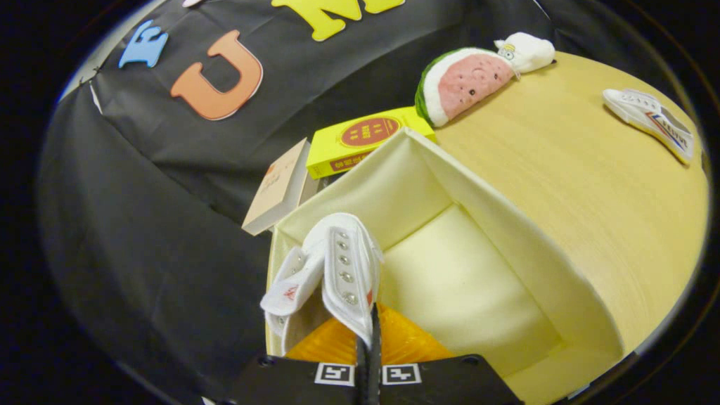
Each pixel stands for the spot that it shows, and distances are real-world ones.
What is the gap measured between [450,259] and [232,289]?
78.2 cm

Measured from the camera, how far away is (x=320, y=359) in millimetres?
76

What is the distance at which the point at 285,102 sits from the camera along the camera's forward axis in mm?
613

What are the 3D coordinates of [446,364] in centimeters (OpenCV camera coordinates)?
(3.1, 7.1, 5.9)

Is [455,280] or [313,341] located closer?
[313,341]

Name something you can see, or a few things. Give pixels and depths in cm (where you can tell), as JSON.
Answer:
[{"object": "orange sole", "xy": [404, 344], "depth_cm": 8.8}, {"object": "wooden table", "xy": [594, 185]}, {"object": "watermelon-slice plush", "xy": [464, 84], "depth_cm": 37.4}, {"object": "yellow book", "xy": [362, 140], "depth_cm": 44.1}, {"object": "beige book", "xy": [281, 189], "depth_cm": 44.9}, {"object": "small white plush", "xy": [527, 52]}]

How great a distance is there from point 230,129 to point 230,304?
2.304 feet

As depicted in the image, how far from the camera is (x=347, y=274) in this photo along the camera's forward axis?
5.17 inches

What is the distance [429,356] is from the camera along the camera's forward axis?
0.074 m

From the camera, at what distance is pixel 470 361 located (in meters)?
0.058

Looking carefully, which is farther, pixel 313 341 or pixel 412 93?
pixel 412 93

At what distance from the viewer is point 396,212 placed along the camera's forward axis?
26.8 centimetres

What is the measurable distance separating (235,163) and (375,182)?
664 mm

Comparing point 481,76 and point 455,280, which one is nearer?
point 455,280

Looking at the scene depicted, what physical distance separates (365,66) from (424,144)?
0.581 m

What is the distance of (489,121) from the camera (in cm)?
39.1

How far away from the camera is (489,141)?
14.00 inches

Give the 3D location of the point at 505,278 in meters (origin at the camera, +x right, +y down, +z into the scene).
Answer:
(0.157, 0.096, 0.195)
